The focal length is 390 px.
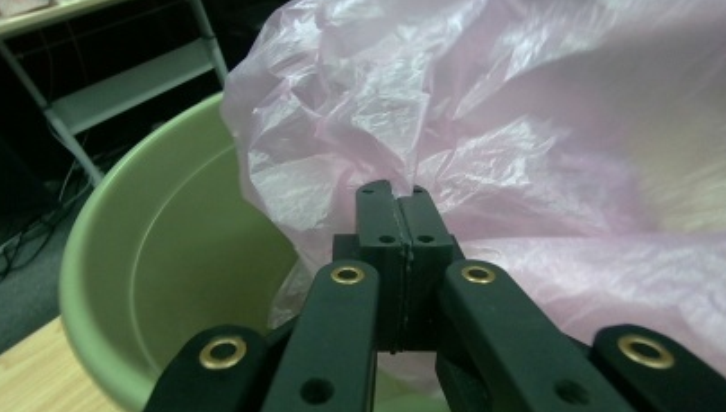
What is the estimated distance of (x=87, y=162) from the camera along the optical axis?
5.302 feet

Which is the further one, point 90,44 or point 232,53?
point 232,53

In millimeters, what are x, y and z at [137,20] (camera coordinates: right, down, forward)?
(-1007, -828, 1721)

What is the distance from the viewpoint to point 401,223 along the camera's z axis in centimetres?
9.3

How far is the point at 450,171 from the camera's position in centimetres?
14.4

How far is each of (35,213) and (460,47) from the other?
1843 mm

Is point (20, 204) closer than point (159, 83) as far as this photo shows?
Yes

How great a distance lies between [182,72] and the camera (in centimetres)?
185.1

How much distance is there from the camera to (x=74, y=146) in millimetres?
1562

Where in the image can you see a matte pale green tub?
[157, 263]

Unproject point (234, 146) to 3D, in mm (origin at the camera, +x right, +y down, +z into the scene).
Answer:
(-80, -37, 243)

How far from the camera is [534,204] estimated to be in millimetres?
144

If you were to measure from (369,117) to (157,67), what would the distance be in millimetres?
1988

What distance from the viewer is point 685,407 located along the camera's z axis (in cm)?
5.0

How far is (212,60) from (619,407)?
2.15m

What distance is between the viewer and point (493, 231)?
13.9 cm

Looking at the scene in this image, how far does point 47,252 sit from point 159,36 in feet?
3.50

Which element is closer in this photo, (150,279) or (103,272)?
(103,272)
